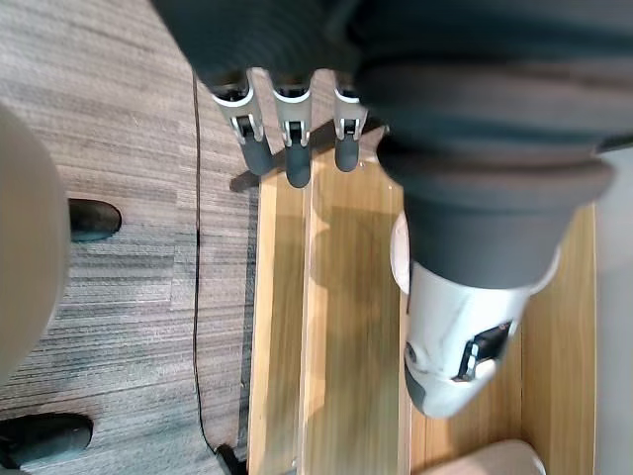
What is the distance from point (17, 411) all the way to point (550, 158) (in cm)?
65.6

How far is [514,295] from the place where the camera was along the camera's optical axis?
0.292 ft

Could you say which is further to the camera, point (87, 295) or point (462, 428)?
point (87, 295)

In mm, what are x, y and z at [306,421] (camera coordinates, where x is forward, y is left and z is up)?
(352, 22, -208)

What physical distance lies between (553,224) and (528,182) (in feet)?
0.06

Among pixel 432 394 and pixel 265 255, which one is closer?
pixel 432 394

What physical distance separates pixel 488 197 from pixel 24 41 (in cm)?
66.3

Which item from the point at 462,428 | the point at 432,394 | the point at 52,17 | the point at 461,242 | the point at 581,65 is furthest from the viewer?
the point at 52,17

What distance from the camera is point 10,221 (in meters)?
0.13

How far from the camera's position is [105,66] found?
0.48 m

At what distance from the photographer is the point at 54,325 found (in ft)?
1.45

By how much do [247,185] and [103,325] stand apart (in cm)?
32.5

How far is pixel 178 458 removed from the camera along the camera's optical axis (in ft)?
1.71

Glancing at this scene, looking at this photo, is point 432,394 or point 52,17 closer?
point 432,394

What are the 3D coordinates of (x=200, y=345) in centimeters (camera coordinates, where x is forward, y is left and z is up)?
(54.5, 22.8, -18.4)

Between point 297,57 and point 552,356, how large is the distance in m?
0.40

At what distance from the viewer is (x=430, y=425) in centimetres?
25.1

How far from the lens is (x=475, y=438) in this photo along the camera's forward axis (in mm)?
282

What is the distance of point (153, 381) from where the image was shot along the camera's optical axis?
0.51 metres

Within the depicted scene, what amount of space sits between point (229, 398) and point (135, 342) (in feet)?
0.67

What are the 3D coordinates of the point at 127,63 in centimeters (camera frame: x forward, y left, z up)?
(49.7, 33.1, 30.4)

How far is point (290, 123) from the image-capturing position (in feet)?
0.41

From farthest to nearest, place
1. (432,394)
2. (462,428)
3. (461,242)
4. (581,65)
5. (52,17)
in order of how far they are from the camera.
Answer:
(52,17) → (462,428) → (432,394) → (461,242) → (581,65)
